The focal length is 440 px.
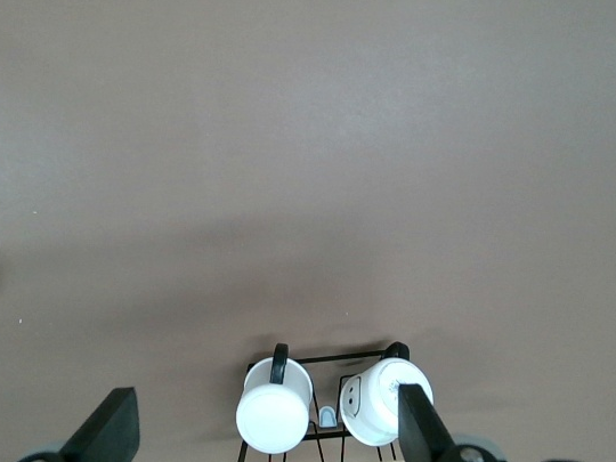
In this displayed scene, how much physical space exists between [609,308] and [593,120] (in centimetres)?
27.2

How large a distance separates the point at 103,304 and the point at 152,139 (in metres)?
0.255

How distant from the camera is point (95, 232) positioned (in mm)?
631

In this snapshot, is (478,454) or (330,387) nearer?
(478,454)

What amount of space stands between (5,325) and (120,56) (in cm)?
43.8

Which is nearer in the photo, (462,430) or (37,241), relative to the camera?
(37,241)

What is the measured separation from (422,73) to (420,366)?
420 mm

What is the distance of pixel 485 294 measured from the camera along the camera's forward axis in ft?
2.113

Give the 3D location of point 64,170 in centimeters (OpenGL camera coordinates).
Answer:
(-34.7, 8.6, -61.7)

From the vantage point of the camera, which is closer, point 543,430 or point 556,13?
point 556,13

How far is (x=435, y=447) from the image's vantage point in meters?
0.114

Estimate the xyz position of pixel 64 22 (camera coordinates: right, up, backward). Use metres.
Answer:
(-0.329, 0.282, -0.584)

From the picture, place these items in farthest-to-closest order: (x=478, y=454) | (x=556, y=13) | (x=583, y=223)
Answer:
(x=583, y=223) → (x=556, y=13) → (x=478, y=454)

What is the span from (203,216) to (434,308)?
1.179ft

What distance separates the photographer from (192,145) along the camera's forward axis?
61.1 cm

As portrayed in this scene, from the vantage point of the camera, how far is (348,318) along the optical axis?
651 mm

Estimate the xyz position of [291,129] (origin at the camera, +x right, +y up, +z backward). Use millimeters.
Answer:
(-23, 140, -607)

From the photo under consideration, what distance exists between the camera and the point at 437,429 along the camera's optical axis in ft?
0.389

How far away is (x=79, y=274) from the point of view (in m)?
0.642

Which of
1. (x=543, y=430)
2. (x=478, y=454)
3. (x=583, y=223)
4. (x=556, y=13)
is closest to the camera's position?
(x=478, y=454)

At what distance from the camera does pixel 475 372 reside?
664mm

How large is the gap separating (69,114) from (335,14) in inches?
15.39

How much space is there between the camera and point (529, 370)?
2.173 ft
